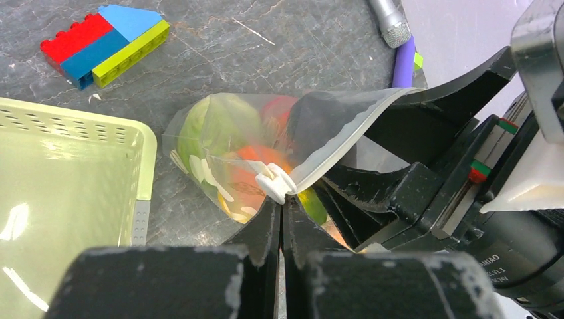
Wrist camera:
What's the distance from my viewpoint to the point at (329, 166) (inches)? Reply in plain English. Seen from the camera, the point at (329, 166) lies at a depth of 5.4 in.
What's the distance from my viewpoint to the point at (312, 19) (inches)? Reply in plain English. Seen from the camera, the point at (312, 19) lies at a depth of 18.2 in.
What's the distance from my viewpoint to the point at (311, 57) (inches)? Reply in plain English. Seen from the camera, the point at (311, 57) lies at a depth of 17.8 in.
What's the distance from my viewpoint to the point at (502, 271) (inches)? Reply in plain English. Seen from the camera, the point at (502, 271) lies at a depth of 5.0 in.
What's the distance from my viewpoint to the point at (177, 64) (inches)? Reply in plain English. Seen from the camera, the point at (177, 64) lies at a depth of 13.6 in.
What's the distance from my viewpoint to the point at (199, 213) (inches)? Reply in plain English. Seen from the camera, the point at (199, 213) lies at a depth of 13.2 in.
